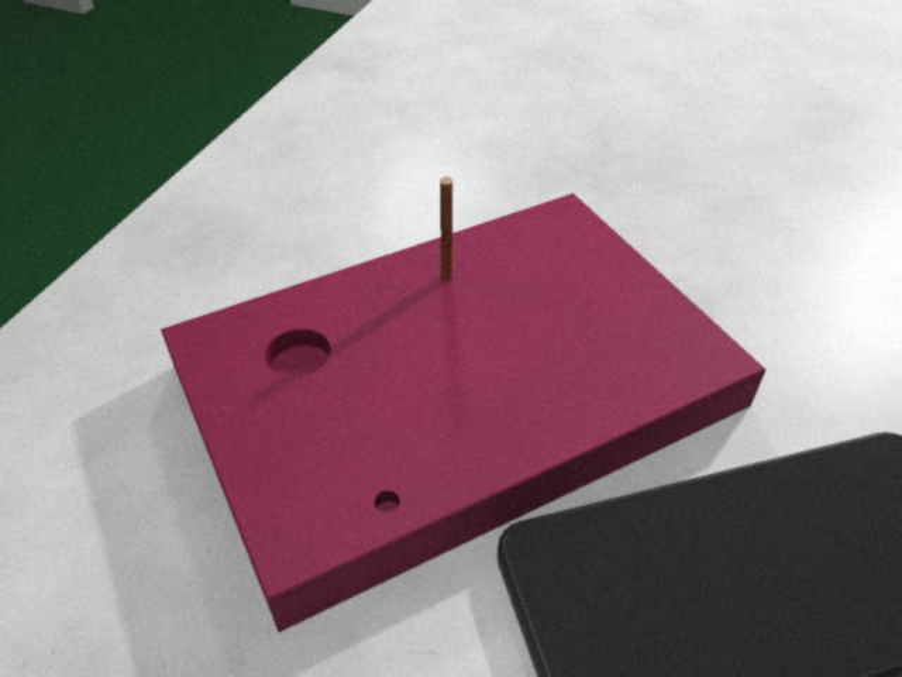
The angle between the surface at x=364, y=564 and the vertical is 1°.
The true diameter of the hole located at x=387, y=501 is 0.3 in.
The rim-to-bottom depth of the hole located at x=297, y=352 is 0.3 in.
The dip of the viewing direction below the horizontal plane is 45°.
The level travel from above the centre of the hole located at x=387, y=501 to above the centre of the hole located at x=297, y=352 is 2.6 in.
